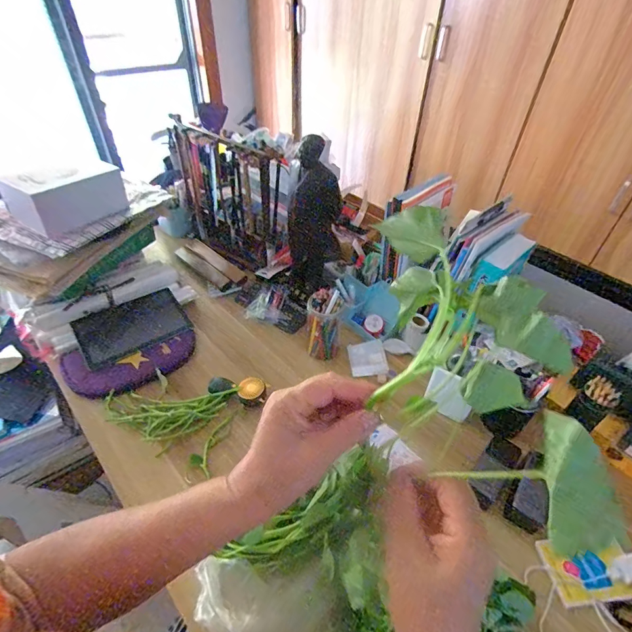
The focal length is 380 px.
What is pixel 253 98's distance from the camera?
246.8 cm

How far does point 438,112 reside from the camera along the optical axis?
4.725ft

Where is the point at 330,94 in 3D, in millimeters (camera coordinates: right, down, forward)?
(72, -1123, 1908)

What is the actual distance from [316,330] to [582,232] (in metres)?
0.97

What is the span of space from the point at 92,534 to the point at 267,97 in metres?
2.44

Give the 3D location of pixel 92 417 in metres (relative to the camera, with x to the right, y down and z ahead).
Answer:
(-0.457, 0.208, 0.770)

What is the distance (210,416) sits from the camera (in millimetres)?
775

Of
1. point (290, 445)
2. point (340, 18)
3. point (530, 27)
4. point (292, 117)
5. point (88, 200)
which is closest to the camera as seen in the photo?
point (290, 445)

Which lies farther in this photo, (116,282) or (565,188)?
(565,188)

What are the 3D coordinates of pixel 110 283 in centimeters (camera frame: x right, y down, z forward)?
(-55.1, -8.7, 100.8)

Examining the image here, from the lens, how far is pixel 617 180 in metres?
1.09

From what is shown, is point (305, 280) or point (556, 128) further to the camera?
point (556, 128)

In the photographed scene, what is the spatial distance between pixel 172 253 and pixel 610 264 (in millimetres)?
1414

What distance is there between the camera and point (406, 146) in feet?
5.19

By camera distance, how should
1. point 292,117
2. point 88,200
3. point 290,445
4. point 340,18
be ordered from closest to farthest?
point 290,445
point 88,200
point 340,18
point 292,117

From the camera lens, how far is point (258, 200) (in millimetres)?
1029

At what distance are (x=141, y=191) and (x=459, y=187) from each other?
1.15 m

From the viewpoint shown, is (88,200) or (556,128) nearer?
(88,200)

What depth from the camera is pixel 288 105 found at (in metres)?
2.16

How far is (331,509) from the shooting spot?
60.9 centimetres

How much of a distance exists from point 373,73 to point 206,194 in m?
0.98

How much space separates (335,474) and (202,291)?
25.81 inches

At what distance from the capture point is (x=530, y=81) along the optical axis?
3.864 ft
